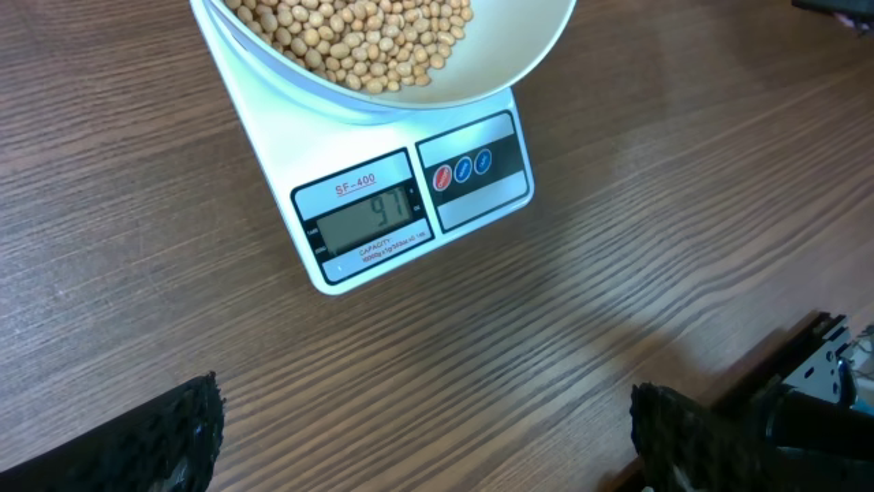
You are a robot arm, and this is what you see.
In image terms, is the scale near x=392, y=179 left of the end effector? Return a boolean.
true
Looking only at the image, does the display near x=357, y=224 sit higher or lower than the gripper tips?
higher
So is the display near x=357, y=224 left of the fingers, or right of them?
left
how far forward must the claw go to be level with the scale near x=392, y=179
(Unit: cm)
~16 centimeters
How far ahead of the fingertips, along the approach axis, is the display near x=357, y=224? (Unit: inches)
~6 inches
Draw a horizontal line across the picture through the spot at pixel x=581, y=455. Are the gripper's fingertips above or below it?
above
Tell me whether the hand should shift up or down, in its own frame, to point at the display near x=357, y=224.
down
